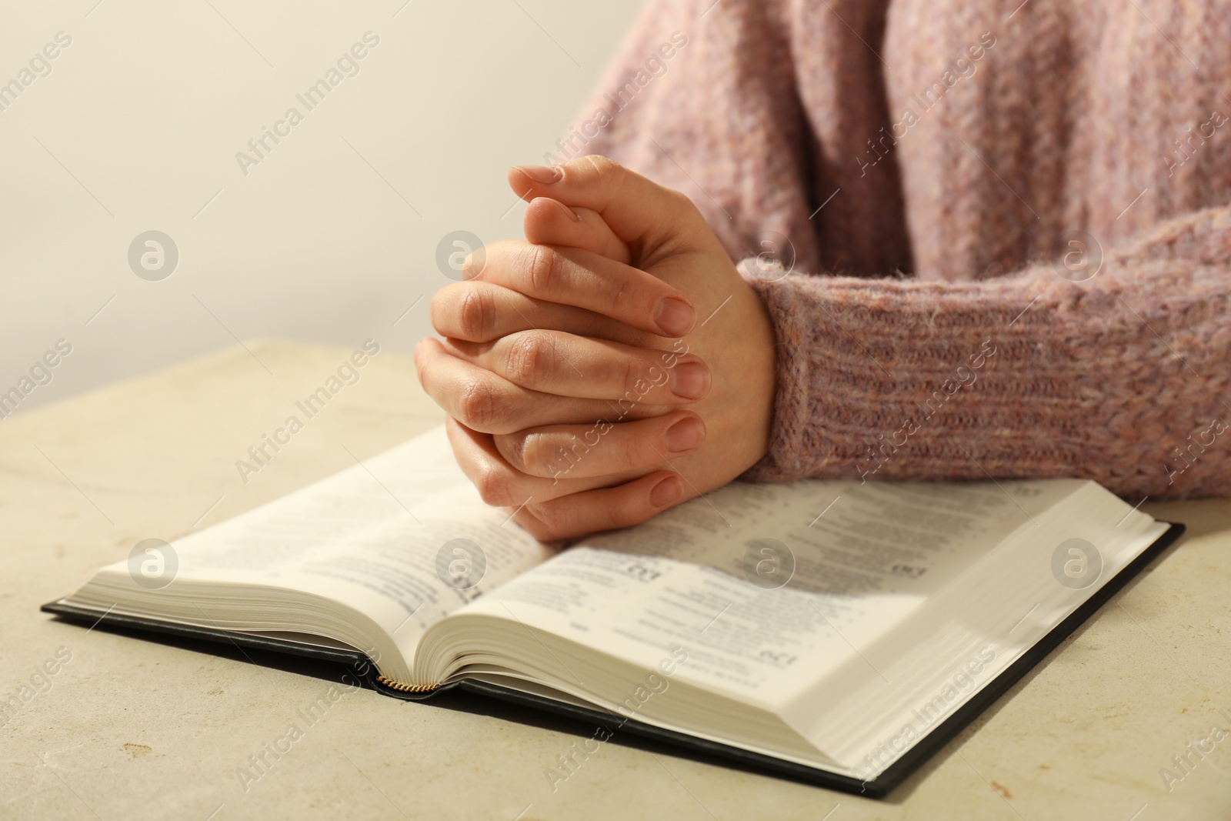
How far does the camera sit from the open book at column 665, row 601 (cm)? 36.9 cm
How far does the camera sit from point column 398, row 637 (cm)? 36.6 cm
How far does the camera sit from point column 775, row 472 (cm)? 44.1 cm
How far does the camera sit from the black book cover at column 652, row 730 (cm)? 33.7 cm
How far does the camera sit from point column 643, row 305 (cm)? 39.4 cm
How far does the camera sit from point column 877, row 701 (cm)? 33.5 cm
